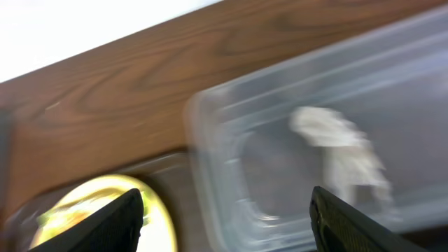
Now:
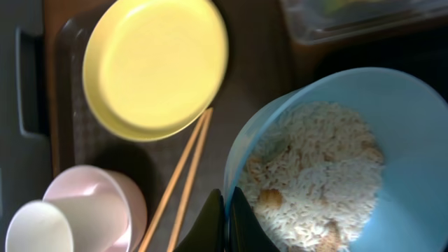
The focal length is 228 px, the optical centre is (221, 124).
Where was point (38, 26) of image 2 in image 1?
out of view
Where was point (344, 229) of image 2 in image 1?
out of view
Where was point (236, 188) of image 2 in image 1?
on the gripper
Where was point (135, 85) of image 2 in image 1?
out of view
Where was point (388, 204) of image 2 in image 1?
out of view
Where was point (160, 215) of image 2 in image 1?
out of view
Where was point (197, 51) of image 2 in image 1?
[153, 241]
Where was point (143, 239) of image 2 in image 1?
out of view
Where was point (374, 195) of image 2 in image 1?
out of view
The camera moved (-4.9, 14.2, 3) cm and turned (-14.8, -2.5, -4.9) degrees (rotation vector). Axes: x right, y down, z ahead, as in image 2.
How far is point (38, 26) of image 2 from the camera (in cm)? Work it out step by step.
Same point in image 1: out of view, so can't triangulate
Depth ≈ 33.1 cm
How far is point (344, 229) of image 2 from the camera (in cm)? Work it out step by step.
Same point in image 1: out of view, so can't triangulate
Depth ≈ 11.8 cm
